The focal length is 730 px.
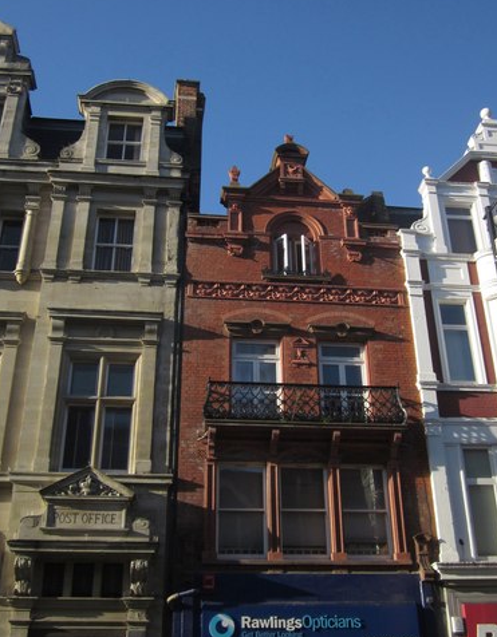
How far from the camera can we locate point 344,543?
16.4 m

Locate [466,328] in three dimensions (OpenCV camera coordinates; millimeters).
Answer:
(5810, 268, 19457)

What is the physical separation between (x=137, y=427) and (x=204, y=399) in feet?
5.66

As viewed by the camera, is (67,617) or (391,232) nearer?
(67,617)

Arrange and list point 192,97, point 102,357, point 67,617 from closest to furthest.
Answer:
point 67,617, point 102,357, point 192,97

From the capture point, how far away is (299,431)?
16.9m

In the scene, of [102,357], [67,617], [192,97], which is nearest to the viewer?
[67,617]

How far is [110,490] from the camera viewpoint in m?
15.8

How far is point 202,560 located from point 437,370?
24.8ft

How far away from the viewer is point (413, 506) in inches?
660

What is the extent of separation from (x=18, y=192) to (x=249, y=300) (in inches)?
276

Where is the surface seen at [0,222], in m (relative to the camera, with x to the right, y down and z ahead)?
(-6.66, -2.57, 19.84)

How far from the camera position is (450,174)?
2196cm

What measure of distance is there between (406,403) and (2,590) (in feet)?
32.8

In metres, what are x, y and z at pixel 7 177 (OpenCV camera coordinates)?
(-6.53, -3.83, 19.98)

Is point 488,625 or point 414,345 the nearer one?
point 488,625

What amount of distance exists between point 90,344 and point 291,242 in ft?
20.8

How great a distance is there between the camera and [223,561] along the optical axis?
15.7 metres

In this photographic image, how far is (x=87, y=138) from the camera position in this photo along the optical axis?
69.0 ft

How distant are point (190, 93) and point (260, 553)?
48.9 feet

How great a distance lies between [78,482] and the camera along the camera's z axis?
15.8 meters

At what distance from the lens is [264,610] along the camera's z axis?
15089 mm
